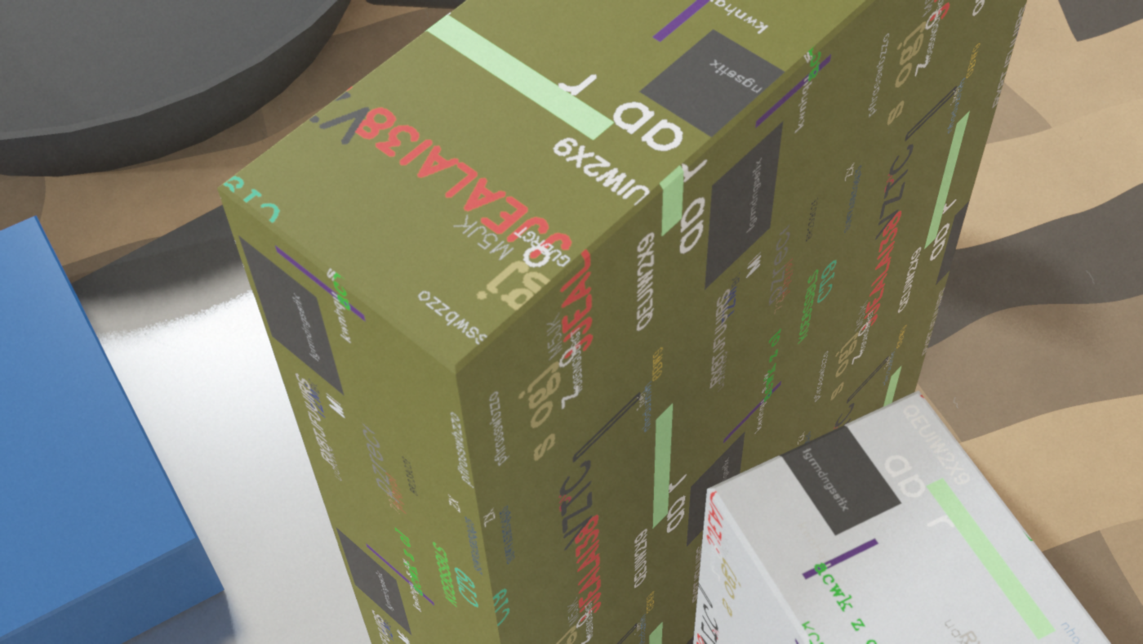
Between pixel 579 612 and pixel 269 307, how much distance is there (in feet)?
0.341

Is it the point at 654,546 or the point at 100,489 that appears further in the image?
the point at 100,489

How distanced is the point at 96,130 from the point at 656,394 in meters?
0.256

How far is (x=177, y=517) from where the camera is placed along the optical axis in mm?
400

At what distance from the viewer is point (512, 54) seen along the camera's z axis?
253 millimetres

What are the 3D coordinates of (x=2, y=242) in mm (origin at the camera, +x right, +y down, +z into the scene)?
(-171, -24, 456)

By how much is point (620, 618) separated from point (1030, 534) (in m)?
0.141

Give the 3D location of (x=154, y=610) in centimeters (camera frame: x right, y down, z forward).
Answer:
(-11.2, 7.8, 41.0)

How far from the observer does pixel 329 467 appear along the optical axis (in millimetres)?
301

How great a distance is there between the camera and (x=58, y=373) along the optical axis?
42.7 centimetres

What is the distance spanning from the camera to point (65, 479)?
0.408m

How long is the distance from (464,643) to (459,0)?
0.830 feet

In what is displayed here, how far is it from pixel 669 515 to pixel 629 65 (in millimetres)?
118

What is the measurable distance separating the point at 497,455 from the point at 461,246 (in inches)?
1.43

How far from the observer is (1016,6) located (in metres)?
0.321

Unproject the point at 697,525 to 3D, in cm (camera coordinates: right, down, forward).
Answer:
(2.9, 4.7, 35.4)

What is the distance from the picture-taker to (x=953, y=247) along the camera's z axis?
0.391 metres

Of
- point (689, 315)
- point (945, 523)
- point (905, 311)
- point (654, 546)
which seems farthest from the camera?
point (905, 311)

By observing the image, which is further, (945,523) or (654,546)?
(654,546)

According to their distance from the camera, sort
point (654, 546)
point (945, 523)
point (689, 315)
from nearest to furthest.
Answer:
point (945, 523), point (689, 315), point (654, 546)

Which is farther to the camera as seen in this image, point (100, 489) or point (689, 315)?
point (100, 489)

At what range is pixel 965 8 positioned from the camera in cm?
29.7

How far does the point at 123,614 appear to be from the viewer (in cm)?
40.3
